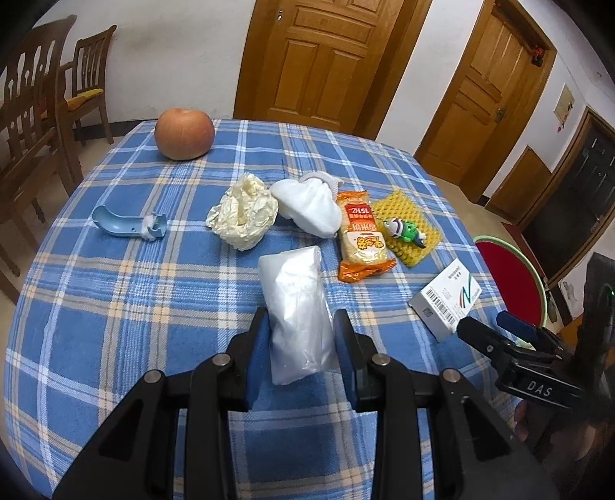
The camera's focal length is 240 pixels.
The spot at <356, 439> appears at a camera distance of 11.2cm.
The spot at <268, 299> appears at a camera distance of 11.7cm.
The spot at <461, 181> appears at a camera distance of 198.9cm.
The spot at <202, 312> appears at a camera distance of 14.5cm.
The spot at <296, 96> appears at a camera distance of 140.9cm.
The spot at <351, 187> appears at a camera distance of 28.5cm.
